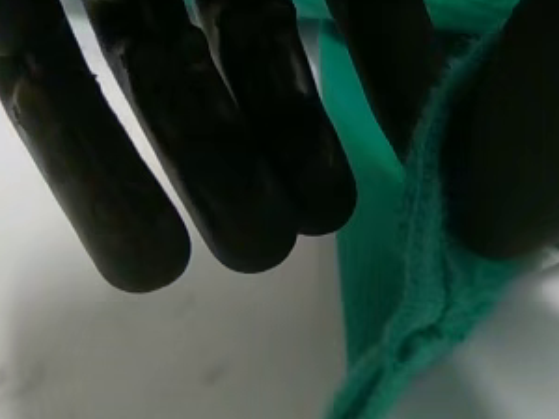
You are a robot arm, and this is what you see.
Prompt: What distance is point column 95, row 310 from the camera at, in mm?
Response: 161 millimeters.

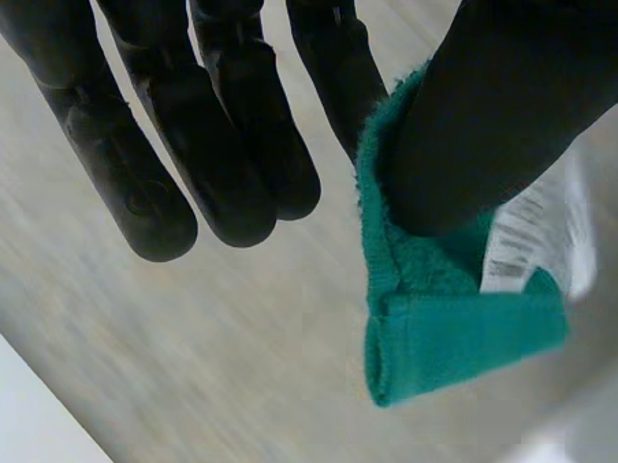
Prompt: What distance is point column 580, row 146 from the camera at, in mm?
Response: 578 millimeters.

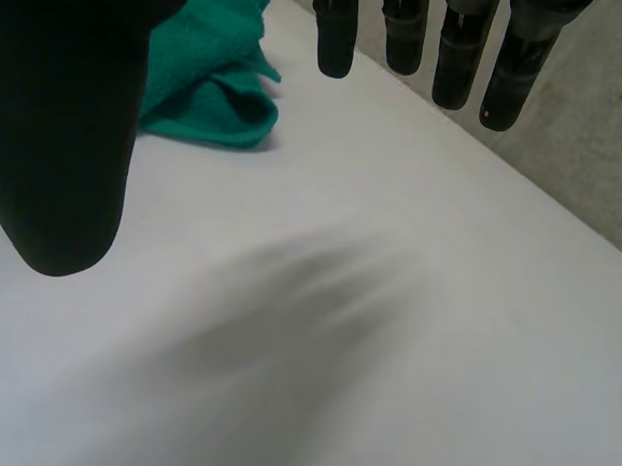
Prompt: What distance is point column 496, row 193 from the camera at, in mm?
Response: 522 millimeters.

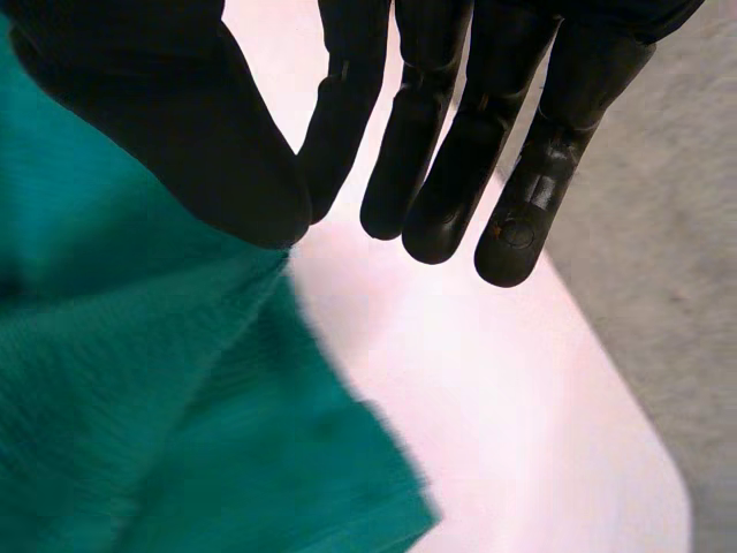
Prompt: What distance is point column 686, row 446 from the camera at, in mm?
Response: 611 millimeters.

